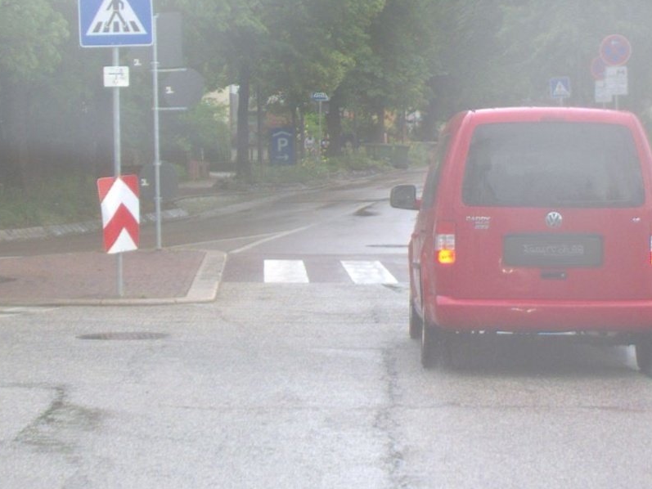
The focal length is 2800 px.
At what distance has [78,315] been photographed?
25414mm

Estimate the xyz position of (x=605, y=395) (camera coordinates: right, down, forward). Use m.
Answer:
(1.78, 0.95, 17.84)

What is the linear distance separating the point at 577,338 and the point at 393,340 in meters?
3.96

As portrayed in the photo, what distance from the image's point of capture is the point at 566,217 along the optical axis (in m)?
18.6

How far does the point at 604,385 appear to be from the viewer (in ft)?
60.8

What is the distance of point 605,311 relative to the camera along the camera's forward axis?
1849 centimetres

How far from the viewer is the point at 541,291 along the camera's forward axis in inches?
731

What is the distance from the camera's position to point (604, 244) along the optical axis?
1845 centimetres

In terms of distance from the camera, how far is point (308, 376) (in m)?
18.9

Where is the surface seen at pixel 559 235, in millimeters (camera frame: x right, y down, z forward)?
(1546, -63, 18562)

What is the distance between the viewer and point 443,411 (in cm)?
1647

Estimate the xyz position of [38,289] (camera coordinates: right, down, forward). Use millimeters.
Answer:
(-2987, 467, 29178)

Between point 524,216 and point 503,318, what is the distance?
2.26ft

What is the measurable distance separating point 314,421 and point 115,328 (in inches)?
336

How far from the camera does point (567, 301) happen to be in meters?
18.6
